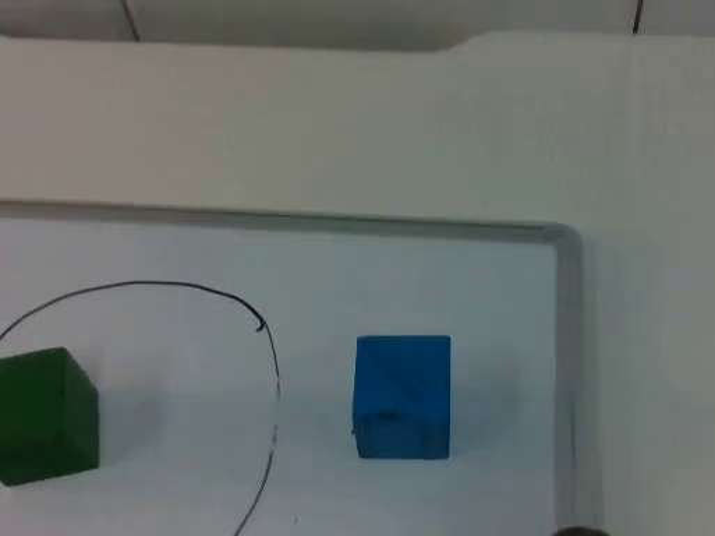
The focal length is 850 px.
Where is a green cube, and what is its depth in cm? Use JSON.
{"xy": [49, 418], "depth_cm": 41.5}
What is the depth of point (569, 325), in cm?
50.1
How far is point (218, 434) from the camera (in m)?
0.465
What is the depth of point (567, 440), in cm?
46.1
